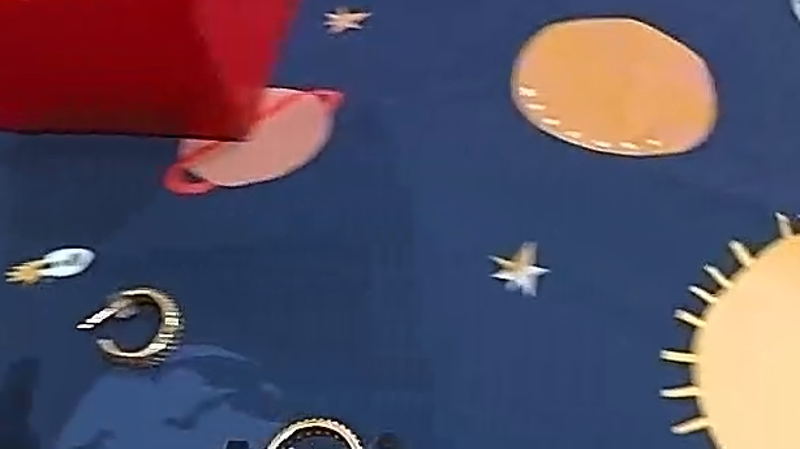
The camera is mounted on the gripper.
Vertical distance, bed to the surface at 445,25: 0.0 cm
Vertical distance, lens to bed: 14.4 cm
